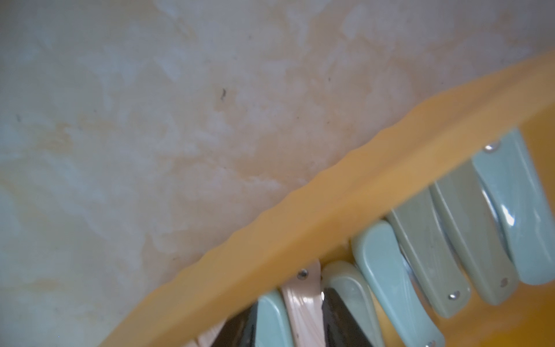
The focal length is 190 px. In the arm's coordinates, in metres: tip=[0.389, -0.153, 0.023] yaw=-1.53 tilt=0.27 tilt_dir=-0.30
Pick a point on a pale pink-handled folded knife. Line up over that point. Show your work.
Pale pink-handled folded knife: at (303, 295)
Going straight down, the gripper lands at: (282, 289)
Offset right in the picture ≈ 0.011 m
Offset up in the picture ≈ -0.003 m
Picture right, in the arm's axes = (cos(yaw), sin(yaw)) = (cos(-1.53), sin(-1.53)) = (0.041, -0.999)
Picture up, in the arm's axes = (-sin(yaw), cos(yaw)) = (0.999, 0.041)
Move = offset right · picture right + offset up · picture up = 0.011 · (0.041, -0.999) + (-0.003) · (0.999, 0.041) = (-0.003, -0.011) m
Target = tip + move = (0.389, -0.153) + (-0.003, -0.011) = (0.386, -0.164) m
Distance to move = √((-0.003)² + (-0.011)²) = 0.011 m
Already lined up (within 0.02 m)? 0.011 < 0.02, so yes
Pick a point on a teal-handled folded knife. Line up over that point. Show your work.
Teal-handled folded knife: at (270, 318)
Going straight down, the gripper lands at: (282, 289)
Offset right in the picture ≈ -0.006 m
Offset up in the picture ≈ -0.013 m
Picture right, in the arm's axes = (cos(yaw), sin(yaw)) = (cos(-1.53), sin(-1.53)) = (0.041, -0.999)
Picture up, in the arm's axes = (-sin(yaw), cos(yaw)) = (0.999, 0.041)
Move = offset right · picture right + offset up · picture up = -0.006 · (0.041, -0.999) + (-0.013) · (0.999, 0.041) = (-0.013, 0.005) m
Target = tip + move = (0.389, -0.153) + (-0.013, 0.005) = (0.376, -0.148) m
Distance to move = √((-0.013)² + 0.005²) = 0.014 m
Already lined up (within 0.02 m)? 0.014 < 0.02, so yes
